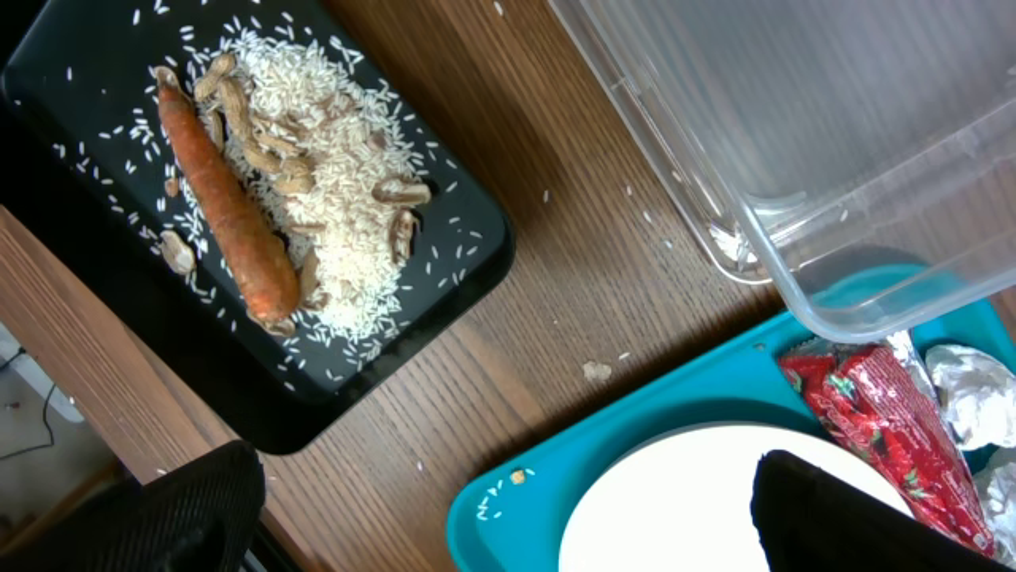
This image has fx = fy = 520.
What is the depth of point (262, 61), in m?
0.25
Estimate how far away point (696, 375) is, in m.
0.27
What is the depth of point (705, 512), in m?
0.28
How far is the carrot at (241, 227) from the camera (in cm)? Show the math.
Real span ≈ 13.7 cm
Opposite edges: (166, 68), (284, 316)
Apparent span = √((284 − 166)² + (316 − 68)²) = 275 px
Distance from the camera = focal length × real span ÷ apparent span = 520 × 13.7 ÷ 275 = 25.9 cm
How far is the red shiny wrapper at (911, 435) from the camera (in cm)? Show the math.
Real span ≈ 3.6 cm
Opposite edges: (875, 466), (937, 414)
Apparent span = √((937 − 875)² + (466 − 414)²) = 81 px
Distance from the camera = focal length × real span ÷ apparent span = 520 × 3.6 ÷ 81 = 23.1 cm
